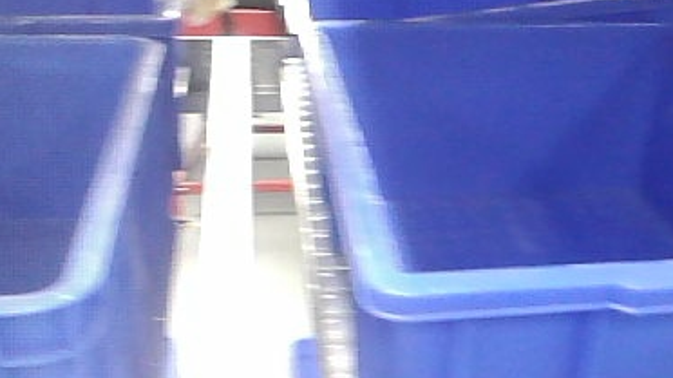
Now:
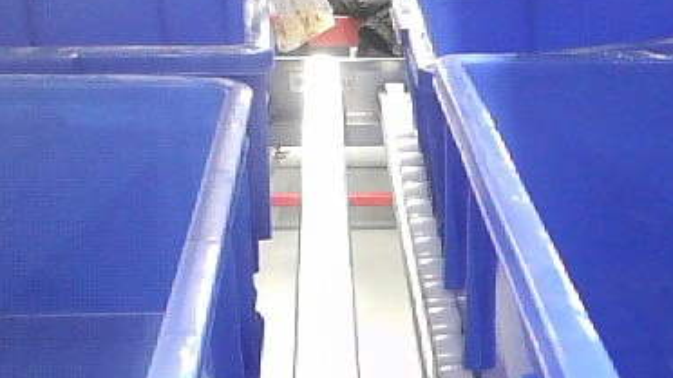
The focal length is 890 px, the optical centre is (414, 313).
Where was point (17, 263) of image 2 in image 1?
out of view
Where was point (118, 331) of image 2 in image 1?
[68, 232]
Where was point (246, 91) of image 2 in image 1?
[156, 46]
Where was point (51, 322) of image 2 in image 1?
[15, 227]
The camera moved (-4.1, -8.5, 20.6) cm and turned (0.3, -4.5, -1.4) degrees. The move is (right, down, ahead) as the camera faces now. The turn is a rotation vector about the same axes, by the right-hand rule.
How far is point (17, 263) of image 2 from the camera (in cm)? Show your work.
In image 1: out of view, so can't triangulate
Depth by eye ≈ 58.5 cm
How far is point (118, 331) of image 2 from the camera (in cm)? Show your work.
In image 1: (68, 232)
Lens distortion: small
Corrected for the turn = (68, 232) rotated by (-0.3, 4.5, 1.4) degrees = (148, 231)
Shift in y = 231 - 331 = -100 px
Pixels from centre = 231 - 313 = -82 px
Depth = (focal length * move down - pixels from centre * move ahead) / shift = (890 * (-8.5) - (-82) * 20.6) / (-100) = (-7565 - (-1689.2)) / (-100) = -5875.8 / (-100) = 58.8 cm
